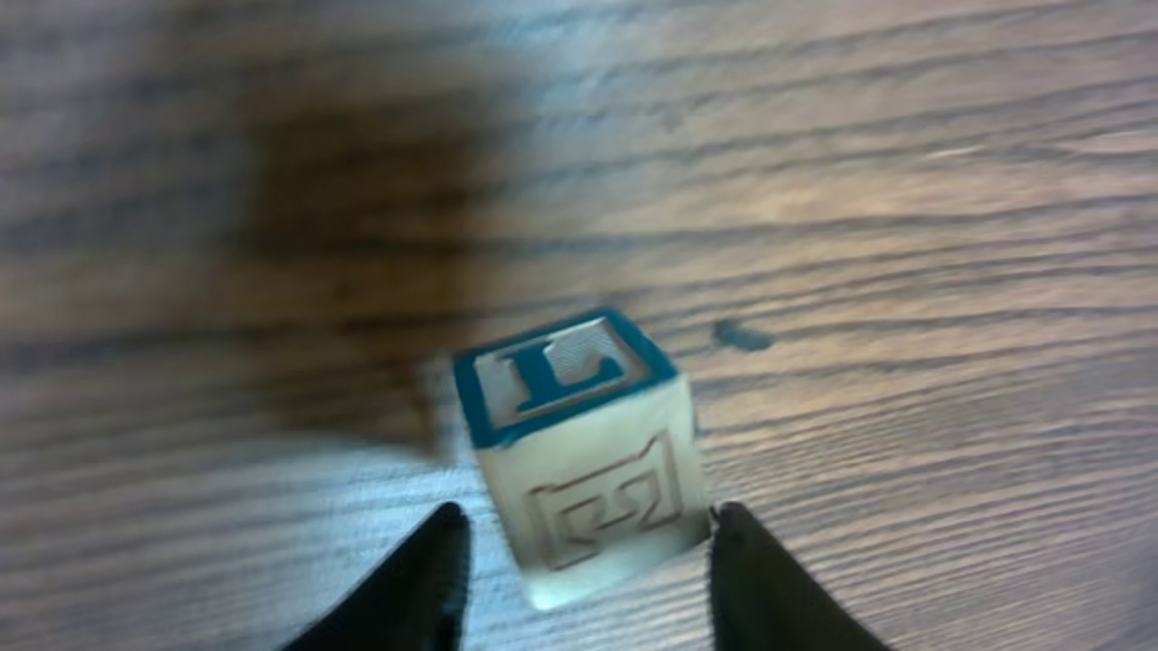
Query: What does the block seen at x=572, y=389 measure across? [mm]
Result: 29
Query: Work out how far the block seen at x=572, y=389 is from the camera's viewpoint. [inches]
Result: 3.2
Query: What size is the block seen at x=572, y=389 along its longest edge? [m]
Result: 0.041
